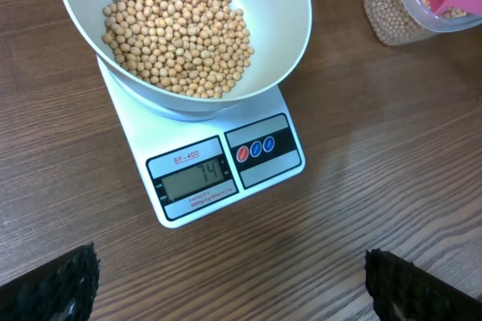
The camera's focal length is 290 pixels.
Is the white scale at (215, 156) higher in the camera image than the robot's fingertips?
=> Yes.
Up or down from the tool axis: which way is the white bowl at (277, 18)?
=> In gripper coordinates, the vertical direction toward the white bowl at (277, 18) is up.
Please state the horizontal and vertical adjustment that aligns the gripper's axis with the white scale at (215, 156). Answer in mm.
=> To center the white scale at (215, 156) on the tool axis, the gripper moves 20 mm left and 37 mm down.
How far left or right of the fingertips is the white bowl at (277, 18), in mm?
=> Roughly 32 mm right for the white bowl at (277, 18).
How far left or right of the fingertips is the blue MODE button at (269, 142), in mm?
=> Roughly 29 mm right for the blue MODE button at (269, 142).
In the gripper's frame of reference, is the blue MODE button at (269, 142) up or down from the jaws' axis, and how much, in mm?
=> In the tool frame, the vertical correction needed to align with the blue MODE button at (269, 142) is 34 mm down.
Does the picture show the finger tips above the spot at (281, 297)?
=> Yes.
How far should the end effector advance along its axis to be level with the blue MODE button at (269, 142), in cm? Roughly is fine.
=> The blue MODE button at (269, 142) is 19 cm ahead.
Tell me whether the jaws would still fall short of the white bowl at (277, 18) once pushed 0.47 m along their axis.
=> No.
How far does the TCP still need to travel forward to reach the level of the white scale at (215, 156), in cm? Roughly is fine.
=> Around 16 cm to go.
